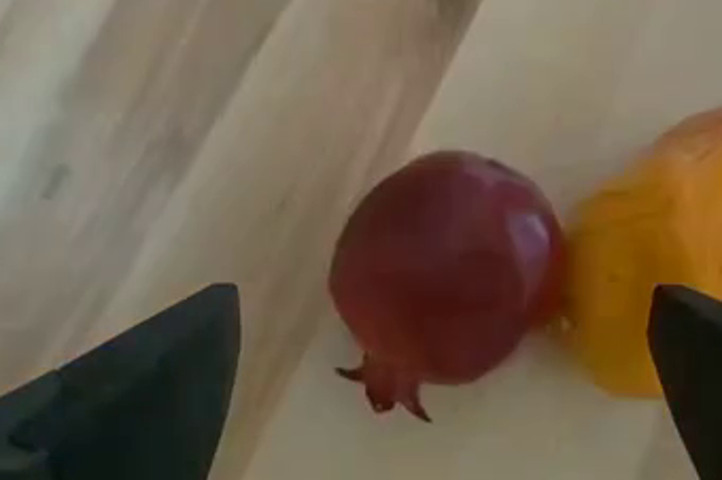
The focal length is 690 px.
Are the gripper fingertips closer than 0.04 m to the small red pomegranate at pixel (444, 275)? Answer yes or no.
yes
